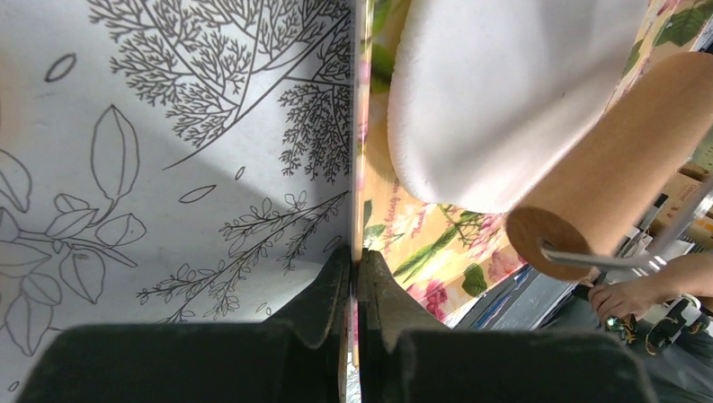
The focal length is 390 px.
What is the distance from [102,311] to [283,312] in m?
0.05

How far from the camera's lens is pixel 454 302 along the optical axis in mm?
222

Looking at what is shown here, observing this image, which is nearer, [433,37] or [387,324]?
[387,324]

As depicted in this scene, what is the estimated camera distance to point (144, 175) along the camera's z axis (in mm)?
83

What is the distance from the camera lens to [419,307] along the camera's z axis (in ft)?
0.29

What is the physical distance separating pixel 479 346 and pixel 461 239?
17.2 centimetres

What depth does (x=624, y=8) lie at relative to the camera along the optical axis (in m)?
0.14

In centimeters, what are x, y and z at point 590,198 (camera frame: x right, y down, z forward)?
(6.8, -0.1, 11.1)

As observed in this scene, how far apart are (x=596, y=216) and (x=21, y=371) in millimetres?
153

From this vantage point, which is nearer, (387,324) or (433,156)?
(387,324)

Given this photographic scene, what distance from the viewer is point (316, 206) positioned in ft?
0.41

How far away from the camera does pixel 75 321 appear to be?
92 millimetres

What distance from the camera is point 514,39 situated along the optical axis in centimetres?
11.5

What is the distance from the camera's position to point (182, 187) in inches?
3.55

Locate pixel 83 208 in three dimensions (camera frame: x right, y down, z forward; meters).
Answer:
(-0.055, 0.001, 0.078)

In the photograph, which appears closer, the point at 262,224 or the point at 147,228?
the point at 147,228

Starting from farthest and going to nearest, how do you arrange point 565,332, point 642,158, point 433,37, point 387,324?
point 642,158, point 433,37, point 387,324, point 565,332

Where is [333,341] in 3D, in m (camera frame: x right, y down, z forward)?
(-0.004, 0.023, 0.062)

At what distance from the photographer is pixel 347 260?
126mm

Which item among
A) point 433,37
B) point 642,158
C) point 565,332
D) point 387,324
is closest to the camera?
point 565,332

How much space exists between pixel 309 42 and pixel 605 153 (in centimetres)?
9.7

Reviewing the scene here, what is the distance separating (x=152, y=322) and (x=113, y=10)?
81 millimetres

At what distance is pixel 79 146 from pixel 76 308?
42 millimetres
